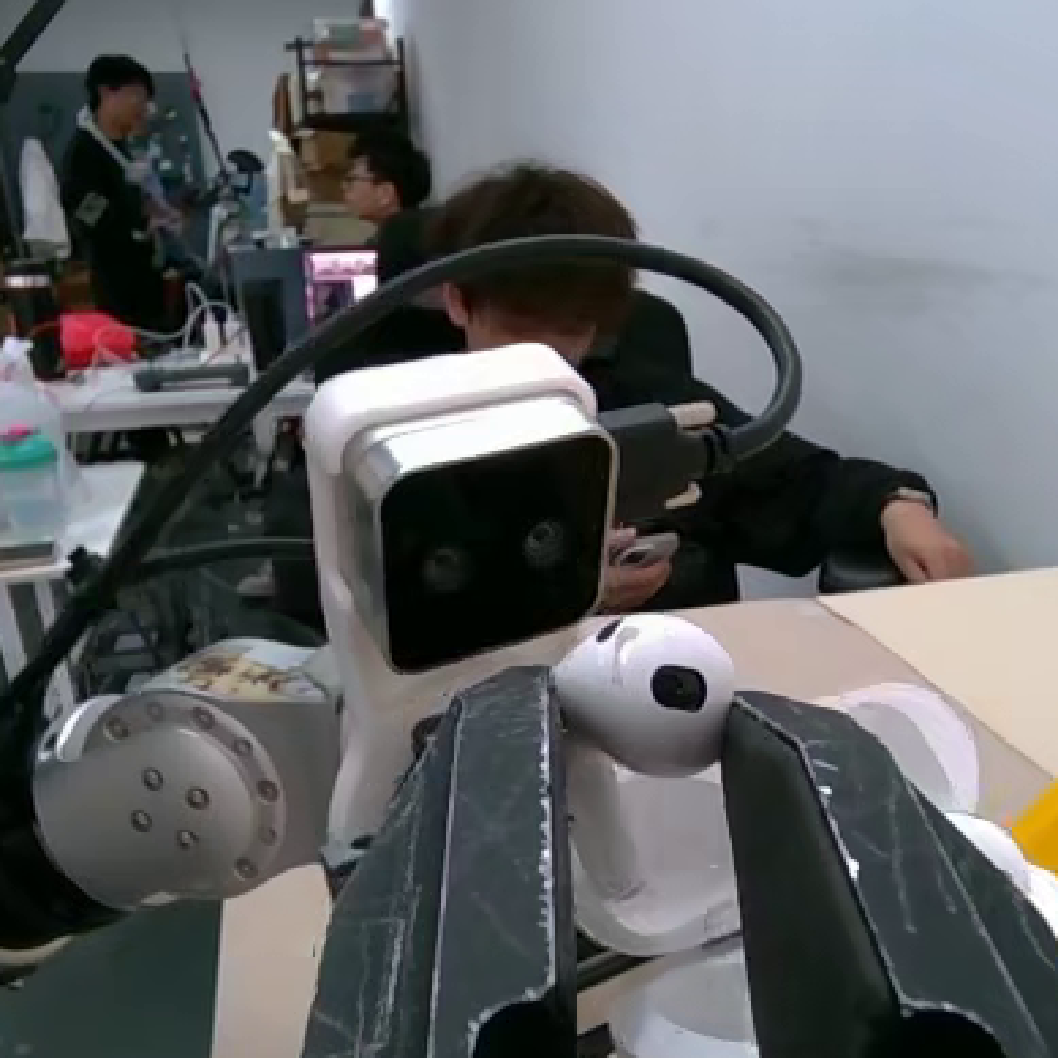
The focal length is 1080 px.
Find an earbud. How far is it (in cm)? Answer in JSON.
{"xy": [645, 686], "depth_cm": 9.5}
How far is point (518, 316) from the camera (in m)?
1.038
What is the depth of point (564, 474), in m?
0.165
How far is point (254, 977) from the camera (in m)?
0.414
